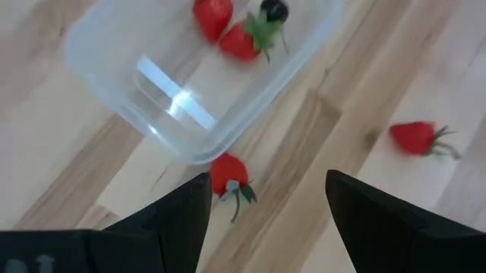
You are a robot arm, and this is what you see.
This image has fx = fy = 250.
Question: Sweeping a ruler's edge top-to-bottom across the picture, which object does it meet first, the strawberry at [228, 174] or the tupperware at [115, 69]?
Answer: the tupperware

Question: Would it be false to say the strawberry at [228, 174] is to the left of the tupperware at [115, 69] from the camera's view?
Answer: yes

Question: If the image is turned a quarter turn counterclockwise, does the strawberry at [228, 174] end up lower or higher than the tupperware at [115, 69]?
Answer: higher

